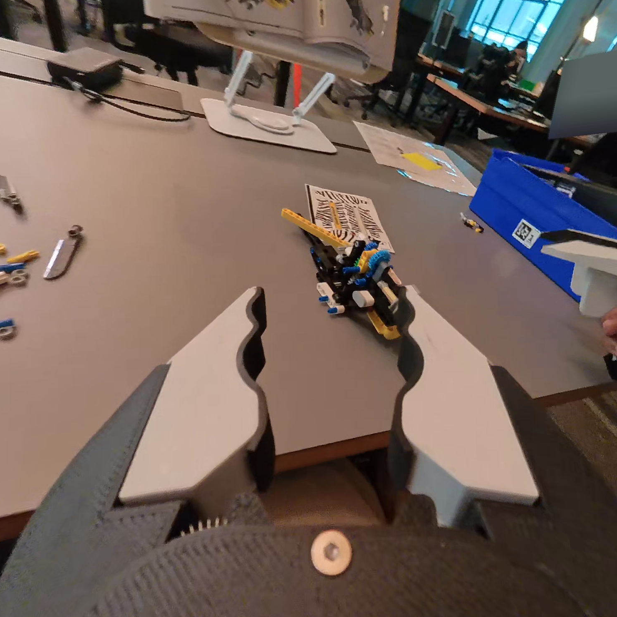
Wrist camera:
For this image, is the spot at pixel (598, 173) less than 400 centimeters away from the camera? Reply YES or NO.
YES
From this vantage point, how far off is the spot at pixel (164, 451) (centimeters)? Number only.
7.1
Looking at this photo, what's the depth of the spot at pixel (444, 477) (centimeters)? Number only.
6.2
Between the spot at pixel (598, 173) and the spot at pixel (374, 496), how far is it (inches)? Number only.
108.6
